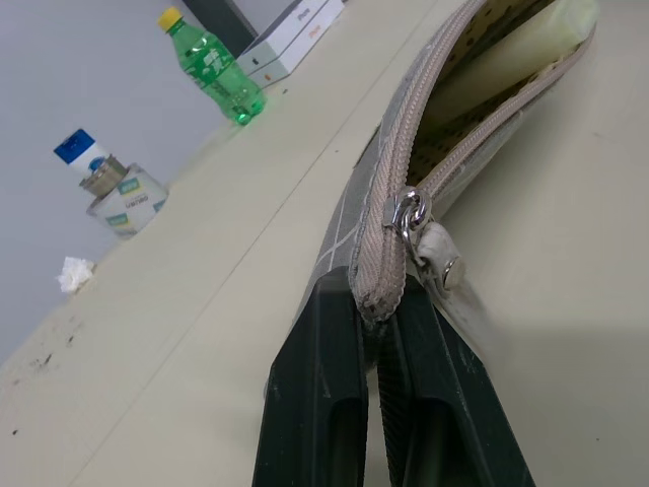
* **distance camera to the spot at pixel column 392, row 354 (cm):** 6.8
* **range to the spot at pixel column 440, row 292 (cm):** 8.3
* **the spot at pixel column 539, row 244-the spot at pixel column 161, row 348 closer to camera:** spot at pixel column 539, row 244
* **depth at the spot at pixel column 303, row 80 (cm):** 50.0
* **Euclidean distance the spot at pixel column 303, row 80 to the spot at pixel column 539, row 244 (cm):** 42.4
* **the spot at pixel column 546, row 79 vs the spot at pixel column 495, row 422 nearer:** spot at pixel column 495, row 422
